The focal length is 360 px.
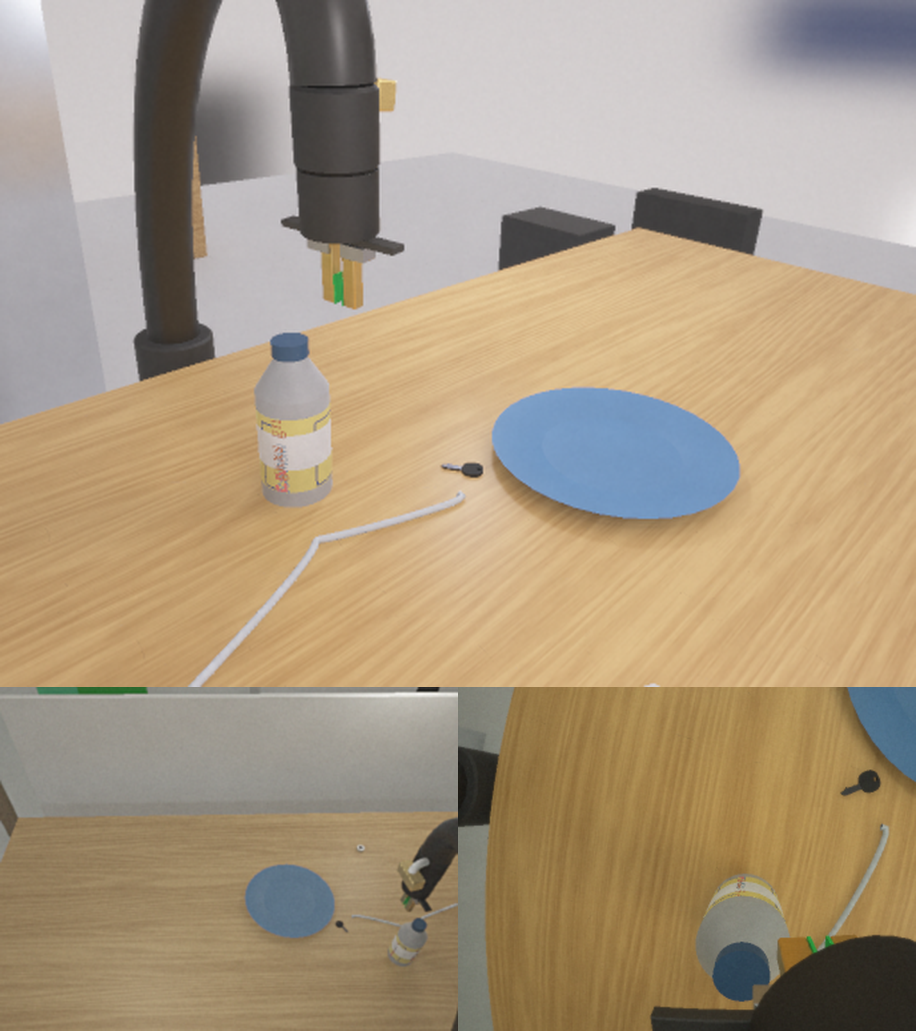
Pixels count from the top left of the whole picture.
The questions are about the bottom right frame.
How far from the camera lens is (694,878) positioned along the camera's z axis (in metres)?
0.32

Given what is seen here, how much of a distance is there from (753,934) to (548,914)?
0.787 feet

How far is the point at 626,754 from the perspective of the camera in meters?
0.32

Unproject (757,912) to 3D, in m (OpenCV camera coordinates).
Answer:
(0.042, 0.032, 0.209)

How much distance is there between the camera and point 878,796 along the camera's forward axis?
0.927 feet

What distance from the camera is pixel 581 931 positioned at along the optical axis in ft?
1.14

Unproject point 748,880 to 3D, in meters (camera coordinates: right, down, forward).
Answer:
(0.049, 0.018, 0.280)

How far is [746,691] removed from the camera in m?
0.29

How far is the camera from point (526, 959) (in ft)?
1.20

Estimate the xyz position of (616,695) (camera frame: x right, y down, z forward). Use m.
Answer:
(-0.069, -0.152, 0.312)

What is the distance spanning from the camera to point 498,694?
115.6cm

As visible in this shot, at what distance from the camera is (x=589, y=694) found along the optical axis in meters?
0.32

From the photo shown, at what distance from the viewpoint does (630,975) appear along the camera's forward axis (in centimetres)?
34.5
